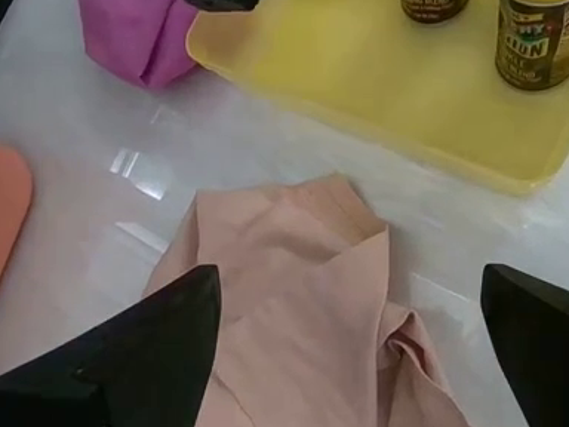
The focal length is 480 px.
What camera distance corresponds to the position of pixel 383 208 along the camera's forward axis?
32.5cm

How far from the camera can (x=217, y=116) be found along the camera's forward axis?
0.40 metres

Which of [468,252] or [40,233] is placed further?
[40,233]

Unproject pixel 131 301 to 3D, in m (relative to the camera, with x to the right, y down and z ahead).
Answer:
(-0.122, 0.070, 0.394)

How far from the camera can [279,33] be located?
387 mm

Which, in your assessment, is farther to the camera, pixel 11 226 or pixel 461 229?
pixel 11 226

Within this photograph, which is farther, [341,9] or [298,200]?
[341,9]

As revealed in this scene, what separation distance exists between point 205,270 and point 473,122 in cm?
26.0

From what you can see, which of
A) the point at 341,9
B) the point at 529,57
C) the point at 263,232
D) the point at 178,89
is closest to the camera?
the point at 529,57

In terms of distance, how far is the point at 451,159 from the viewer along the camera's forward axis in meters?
0.31

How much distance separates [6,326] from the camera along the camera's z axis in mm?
445

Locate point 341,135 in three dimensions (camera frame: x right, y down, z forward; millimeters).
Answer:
(42, -57, 349)

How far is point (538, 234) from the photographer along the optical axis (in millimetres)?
283

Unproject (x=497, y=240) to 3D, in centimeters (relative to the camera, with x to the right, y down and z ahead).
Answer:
(13.2, 1.7, 29.2)

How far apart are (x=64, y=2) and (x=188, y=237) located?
1.067ft

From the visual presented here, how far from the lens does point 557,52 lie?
0.830 feet

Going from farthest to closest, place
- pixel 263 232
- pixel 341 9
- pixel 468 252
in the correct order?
pixel 341 9 → pixel 263 232 → pixel 468 252

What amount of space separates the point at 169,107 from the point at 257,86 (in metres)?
0.09

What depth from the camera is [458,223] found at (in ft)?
1.00

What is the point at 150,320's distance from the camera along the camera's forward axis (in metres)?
0.08

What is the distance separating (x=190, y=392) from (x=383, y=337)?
196 millimetres

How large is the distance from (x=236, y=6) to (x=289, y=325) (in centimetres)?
18.3

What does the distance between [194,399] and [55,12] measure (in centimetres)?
53.3
